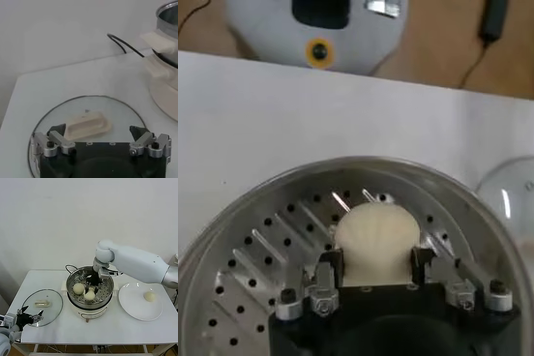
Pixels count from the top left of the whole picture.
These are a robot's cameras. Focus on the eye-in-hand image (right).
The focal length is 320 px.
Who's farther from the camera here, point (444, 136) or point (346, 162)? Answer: point (444, 136)
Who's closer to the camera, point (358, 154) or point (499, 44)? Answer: point (358, 154)
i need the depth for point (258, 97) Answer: 424 mm
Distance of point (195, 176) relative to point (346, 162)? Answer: 264 mm
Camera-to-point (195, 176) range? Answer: 409 mm
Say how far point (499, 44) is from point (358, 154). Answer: 1220 mm
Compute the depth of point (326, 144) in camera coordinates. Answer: 449 mm
